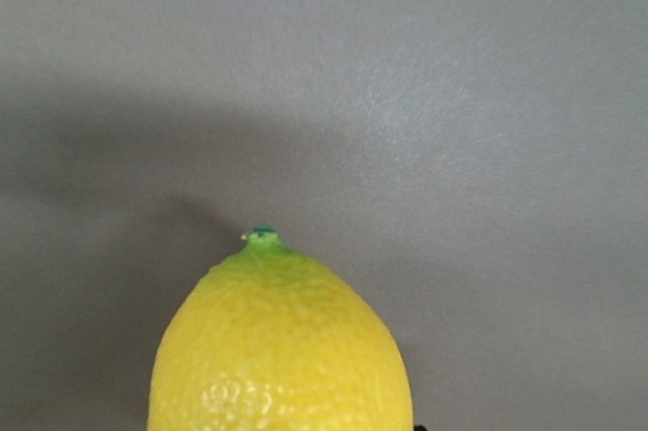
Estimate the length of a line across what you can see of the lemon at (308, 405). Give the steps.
Physical size ≈ 6.3 cm
Edge pixels: (149, 405), (411, 405)
Size in the image = 411 - 149 = 262 px
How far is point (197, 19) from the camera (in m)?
0.18
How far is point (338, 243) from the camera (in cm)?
20.1
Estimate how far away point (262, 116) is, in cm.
19.0
